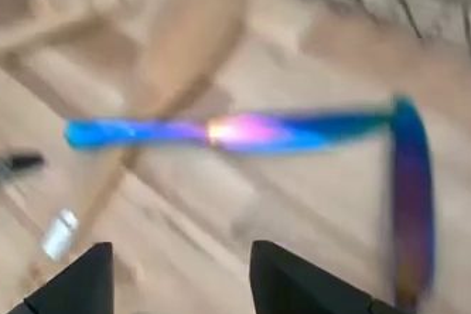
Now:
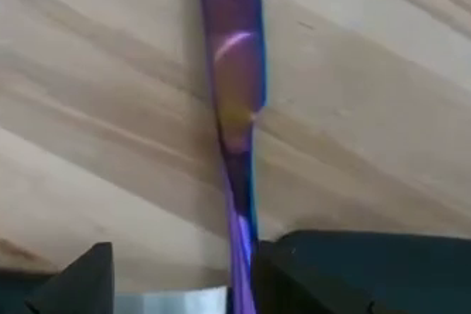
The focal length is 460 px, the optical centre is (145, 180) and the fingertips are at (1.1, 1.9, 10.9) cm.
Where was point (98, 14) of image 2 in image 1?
[323, 212]
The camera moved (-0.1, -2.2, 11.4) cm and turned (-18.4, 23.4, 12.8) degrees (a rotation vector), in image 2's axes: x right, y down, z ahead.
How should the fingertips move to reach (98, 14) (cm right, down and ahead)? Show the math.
Match in image 1: (323, 212)
Lens distortion: small
With the camera's turn undone = (323, 212) rotated by (18.4, -23.4, -12.8) degrees = (116, 45)
Shift in y = 45 − 14 = 31 px
Pixels from centre = 45 − 180 = -135 px
Depth = (focal length × move down − pixels from centre × move ahead) ÷ shift = (460 × (-2.2) − (-135) × 11.4) ÷ 31 = (-1012 − (-1539)) ÷ 31 = 527 ÷ 31 = 17.0 cm
Right of the camera = (x − centre x) × depth ÷ focal length = (98 − 145) × 17.0 ÷ 460 = -1.7 cm
Down from the camera = (y − centre y) × depth ÷ focal length = (14 − 180) × 17.0 ÷ 460 = -6.1 cm
Offset = (right, down, depth) − fingertips = (-1.7, -6.1, 17.0) − (1.1, 1.9, 10.9) = (-2.8, -8.0, 6.1) cm
Between the fingers? no
